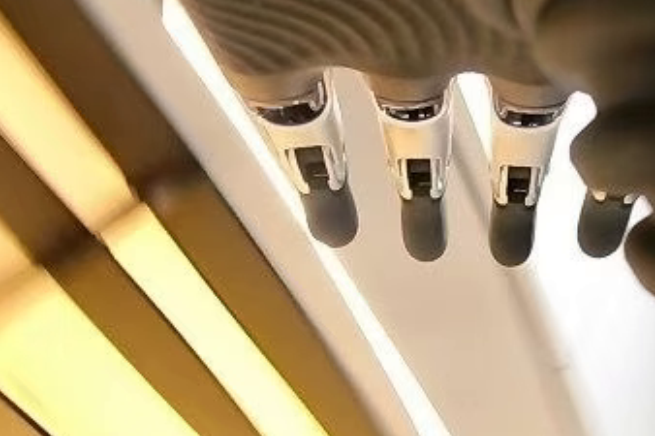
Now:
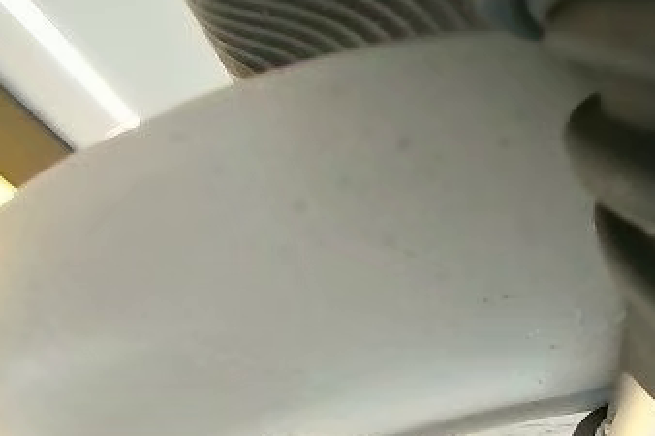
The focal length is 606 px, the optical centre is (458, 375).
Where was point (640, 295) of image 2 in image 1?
moved
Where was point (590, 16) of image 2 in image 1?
on the gripper
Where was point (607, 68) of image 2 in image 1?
on the gripper
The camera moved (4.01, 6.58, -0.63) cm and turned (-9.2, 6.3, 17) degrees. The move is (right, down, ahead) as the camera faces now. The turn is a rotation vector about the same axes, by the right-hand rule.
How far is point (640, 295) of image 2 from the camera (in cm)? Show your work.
Same point in image 1: it moved, so can't triangulate
Depth by eye ≈ 8.4 cm
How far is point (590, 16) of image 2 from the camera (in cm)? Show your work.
Same point in image 1: it moves with the camera, so can't triangulate
Depth by eye ≈ 6.4 cm
